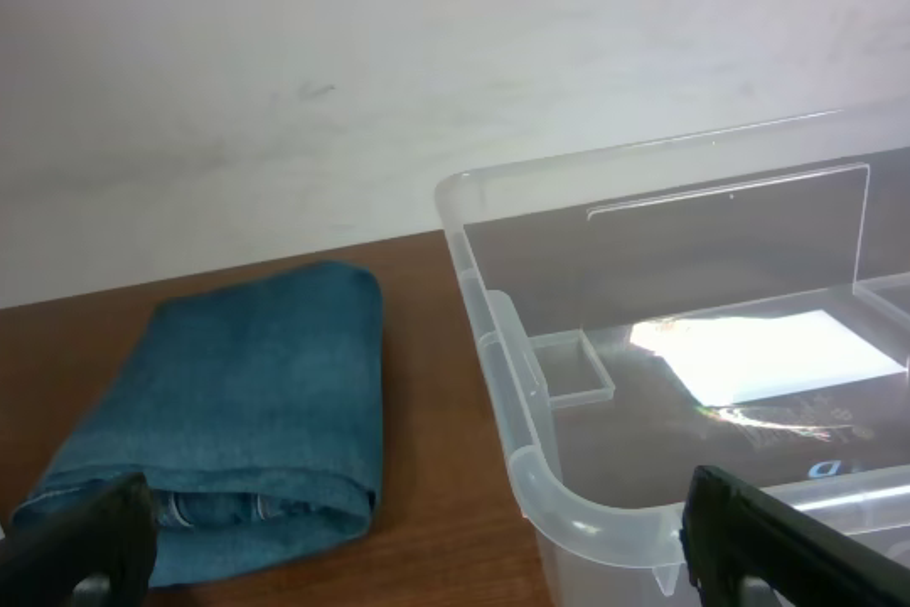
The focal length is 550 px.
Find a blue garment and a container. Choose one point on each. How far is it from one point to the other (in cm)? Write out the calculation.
Blue garment: at (238, 413), depth ~ 31.7 cm
Container: at (710, 275), depth ~ 39.2 cm
Gap across the image ~ 32.5 cm
Depth gap = 39.2 - 31.7 = 7.5 cm
Straight-line distance = sqrt(gap across the image**2 + depth gap**2) = sqrt(32.5**2 + 7.5**2) = 33.4 cm
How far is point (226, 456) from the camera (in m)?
0.290
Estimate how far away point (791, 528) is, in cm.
7.0
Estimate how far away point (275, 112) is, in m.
0.556
